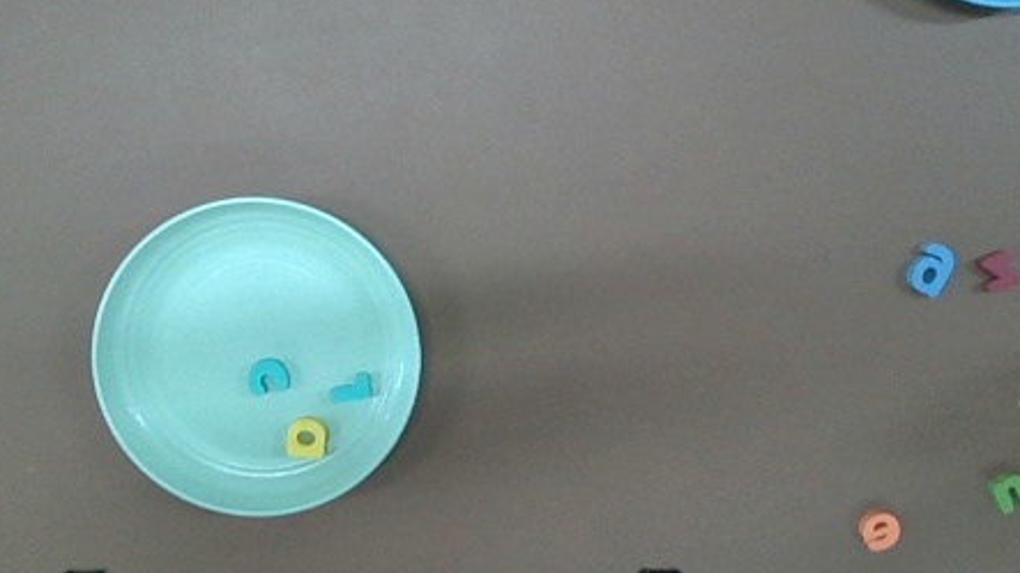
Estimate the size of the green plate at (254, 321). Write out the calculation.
Actual size: about 19.7 cm
Edge pixels: (93, 356), (420, 356)
Size in the image = 420 - 93 = 327 px
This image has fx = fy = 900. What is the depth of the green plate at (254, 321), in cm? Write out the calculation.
Distance = focal length * actual size / size in the image = 900 * 19.7 / 327 = 54.2 cm
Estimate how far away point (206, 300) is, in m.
0.56
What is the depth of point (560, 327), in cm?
57.4
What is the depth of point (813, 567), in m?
0.60
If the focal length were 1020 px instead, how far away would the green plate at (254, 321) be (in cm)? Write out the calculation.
Distance = focal length * actual size / size in the image = 1020 * 19.7 / 327 = 61.4 cm
